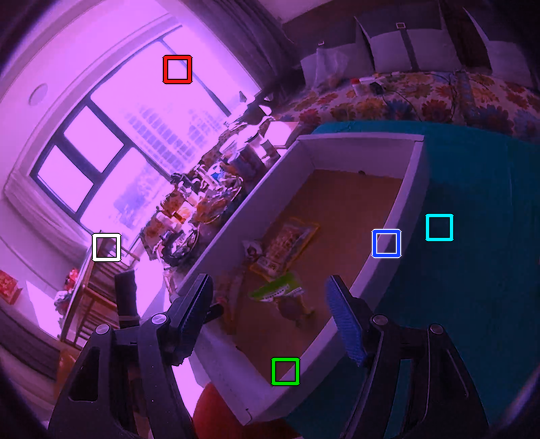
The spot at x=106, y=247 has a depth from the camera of 202.3 cm.
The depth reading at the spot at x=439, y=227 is 25.2 cm.
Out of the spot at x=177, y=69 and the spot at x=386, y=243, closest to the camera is the spot at x=386, y=243.
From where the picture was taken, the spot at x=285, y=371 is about 27.6 cm away.
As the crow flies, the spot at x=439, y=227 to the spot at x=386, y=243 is 15.2 cm.
